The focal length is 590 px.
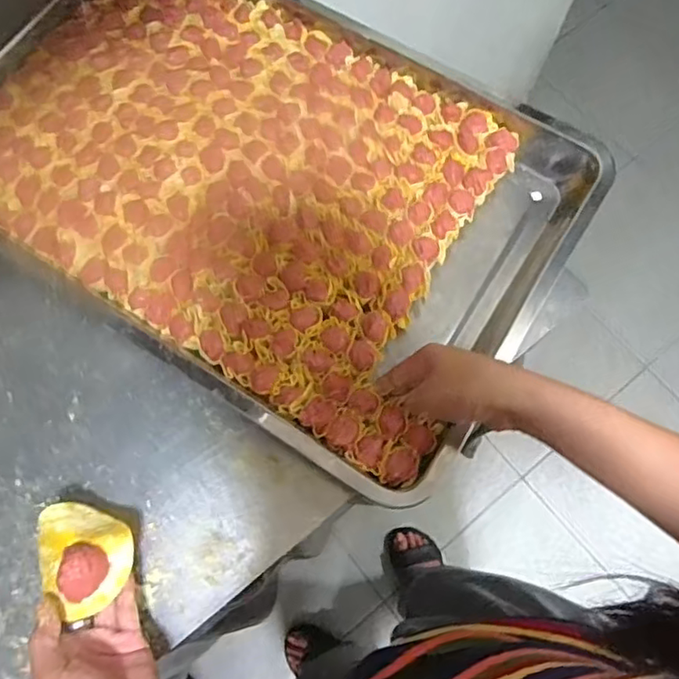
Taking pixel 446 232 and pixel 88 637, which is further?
pixel 446 232

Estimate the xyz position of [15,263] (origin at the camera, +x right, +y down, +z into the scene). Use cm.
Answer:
(-30.3, -7.1, 54.1)

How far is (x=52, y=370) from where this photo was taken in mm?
530

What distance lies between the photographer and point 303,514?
0.493 m

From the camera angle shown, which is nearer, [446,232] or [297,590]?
[446,232]

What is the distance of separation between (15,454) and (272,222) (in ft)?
1.005

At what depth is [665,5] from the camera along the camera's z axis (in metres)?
1.712

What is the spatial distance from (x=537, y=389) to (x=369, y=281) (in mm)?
200

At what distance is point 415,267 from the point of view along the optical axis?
1.739ft

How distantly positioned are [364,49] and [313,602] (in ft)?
3.386

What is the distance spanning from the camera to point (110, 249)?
0.537 m

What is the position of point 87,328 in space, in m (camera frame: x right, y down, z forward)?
(-0.235, -0.010, 0.542)

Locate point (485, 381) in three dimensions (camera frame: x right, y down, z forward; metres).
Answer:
(0.095, 0.028, 0.389)

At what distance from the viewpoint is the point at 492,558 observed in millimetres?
1240

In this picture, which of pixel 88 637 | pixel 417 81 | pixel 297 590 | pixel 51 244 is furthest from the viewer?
pixel 297 590

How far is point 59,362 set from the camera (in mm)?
533

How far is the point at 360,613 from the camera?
1214 mm

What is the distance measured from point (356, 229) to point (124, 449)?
28.5 cm

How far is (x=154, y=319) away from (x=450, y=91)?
1.200ft

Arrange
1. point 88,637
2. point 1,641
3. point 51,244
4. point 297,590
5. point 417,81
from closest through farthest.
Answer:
1. point 88,637
2. point 1,641
3. point 51,244
4. point 417,81
5. point 297,590

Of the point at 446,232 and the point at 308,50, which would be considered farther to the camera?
the point at 308,50

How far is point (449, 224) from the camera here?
547 millimetres

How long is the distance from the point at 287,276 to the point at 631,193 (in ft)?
4.671
